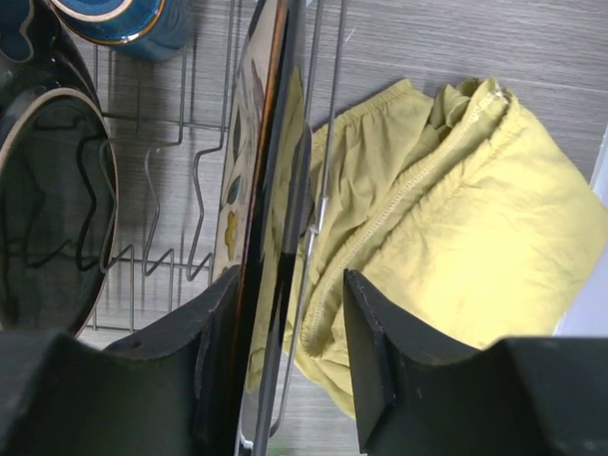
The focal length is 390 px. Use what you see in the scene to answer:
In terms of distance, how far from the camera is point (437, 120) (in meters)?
0.30

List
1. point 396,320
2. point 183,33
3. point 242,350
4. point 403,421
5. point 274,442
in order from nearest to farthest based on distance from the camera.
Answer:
point 403,421 → point 396,320 → point 242,350 → point 183,33 → point 274,442

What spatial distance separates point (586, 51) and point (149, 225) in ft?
1.25

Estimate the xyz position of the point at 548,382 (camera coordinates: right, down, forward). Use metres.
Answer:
(0.020, 0.013, 0.032)

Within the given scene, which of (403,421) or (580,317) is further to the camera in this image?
(580,317)

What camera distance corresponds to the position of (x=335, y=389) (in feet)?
1.12

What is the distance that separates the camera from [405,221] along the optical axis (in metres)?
0.31

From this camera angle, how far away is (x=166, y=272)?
1.077 ft

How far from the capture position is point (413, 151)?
293 mm

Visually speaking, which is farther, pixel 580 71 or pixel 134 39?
pixel 580 71

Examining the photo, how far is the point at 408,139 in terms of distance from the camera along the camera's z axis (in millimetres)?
281

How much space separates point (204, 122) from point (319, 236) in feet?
0.41

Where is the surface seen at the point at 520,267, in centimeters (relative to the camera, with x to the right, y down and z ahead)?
(17.4, 3.2, 31.1)

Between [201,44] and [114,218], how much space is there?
141mm

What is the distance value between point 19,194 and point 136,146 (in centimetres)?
15.4

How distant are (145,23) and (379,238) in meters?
0.21

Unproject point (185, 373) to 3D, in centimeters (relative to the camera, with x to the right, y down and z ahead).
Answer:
(-2.0, 2.4, 6.4)

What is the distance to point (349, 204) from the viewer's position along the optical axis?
28.5 cm

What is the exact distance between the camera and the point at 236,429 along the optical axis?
11.0 centimetres

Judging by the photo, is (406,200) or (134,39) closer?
(134,39)

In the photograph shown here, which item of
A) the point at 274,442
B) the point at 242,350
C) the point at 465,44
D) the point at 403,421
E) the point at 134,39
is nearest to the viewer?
the point at 403,421

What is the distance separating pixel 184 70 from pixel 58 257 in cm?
16.4

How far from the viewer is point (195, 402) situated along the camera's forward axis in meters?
0.07
